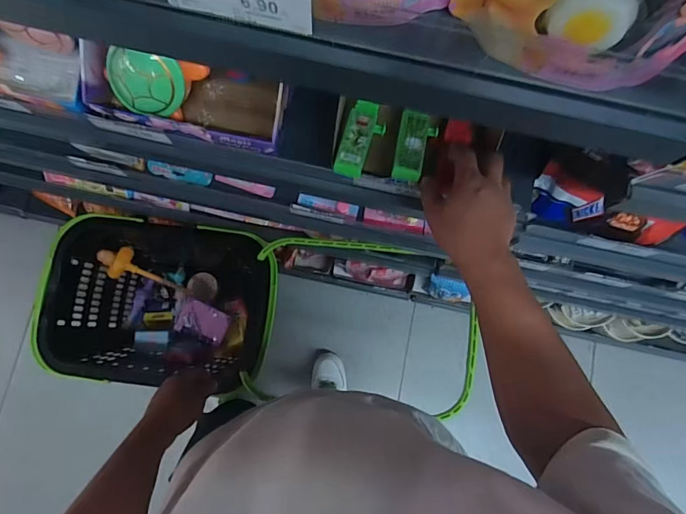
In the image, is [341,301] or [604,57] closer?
[604,57]

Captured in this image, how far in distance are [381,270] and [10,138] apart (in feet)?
2.726

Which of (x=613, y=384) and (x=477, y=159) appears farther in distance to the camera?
(x=613, y=384)

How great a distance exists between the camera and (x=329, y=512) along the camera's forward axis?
0.905 ft

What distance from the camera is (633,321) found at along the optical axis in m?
1.103

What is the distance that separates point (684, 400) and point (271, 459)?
4.868 feet

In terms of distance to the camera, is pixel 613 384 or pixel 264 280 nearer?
pixel 264 280

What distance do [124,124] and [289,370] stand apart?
0.988m

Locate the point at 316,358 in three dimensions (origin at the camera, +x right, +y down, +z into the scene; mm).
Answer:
(-81, 310, 1313)

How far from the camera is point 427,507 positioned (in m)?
0.270

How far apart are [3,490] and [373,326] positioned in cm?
117.5

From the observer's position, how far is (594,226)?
57.3 centimetres

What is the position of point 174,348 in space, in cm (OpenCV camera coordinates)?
(-44.1, 24.0, 111.9)

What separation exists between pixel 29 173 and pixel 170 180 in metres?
0.458

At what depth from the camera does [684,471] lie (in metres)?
1.360

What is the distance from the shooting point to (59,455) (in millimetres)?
1293

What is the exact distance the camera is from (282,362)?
4.457ft

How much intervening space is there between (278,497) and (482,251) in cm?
28.3

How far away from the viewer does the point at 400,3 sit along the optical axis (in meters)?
0.282

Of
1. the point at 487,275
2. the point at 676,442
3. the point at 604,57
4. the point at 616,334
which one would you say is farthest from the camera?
the point at 676,442

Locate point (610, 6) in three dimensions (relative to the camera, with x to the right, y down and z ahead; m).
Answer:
(0.147, -0.138, 0.241)

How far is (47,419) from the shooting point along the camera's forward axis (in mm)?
1292

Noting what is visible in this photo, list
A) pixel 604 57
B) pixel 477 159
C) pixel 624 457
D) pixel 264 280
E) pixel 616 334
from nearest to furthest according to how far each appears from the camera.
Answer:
pixel 604 57 → pixel 624 457 → pixel 477 159 → pixel 264 280 → pixel 616 334
